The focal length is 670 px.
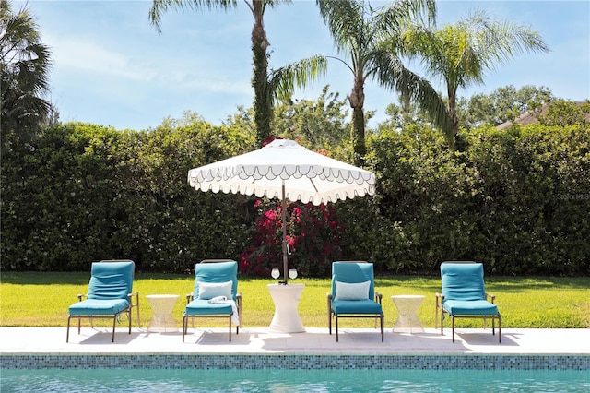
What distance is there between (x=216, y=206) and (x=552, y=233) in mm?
9406

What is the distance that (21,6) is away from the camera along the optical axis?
737 inches

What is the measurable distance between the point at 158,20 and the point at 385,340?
1324 centimetres

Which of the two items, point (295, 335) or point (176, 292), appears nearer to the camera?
point (295, 335)

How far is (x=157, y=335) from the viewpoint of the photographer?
9773 mm

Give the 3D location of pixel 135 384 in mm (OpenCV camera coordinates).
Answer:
(-1855, 2176, 7793)

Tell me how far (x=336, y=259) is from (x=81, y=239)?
7.15 meters

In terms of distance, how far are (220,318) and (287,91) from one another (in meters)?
8.89

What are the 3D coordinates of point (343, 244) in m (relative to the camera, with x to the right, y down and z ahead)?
(1.34, 1.34, 18.61)

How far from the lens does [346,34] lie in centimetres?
1866

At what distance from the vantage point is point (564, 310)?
12164 mm

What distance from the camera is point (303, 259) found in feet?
59.3

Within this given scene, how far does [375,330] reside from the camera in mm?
10289

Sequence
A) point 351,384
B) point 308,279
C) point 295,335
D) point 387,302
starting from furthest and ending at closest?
point 308,279 → point 387,302 → point 295,335 → point 351,384

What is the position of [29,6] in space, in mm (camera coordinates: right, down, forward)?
(-7433, -5295, 18781)

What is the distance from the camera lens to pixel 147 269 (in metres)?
19.5

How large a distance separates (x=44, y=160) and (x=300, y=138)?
23.5ft

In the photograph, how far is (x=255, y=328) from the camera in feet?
34.5

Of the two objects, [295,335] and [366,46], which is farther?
[366,46]

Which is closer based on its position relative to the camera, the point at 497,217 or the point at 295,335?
the point at 295,335

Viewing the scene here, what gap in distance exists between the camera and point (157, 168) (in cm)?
1844

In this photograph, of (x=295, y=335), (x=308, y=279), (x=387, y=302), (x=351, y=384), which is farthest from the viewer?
(x=308, y=279)

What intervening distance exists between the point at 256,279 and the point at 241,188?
692 cm
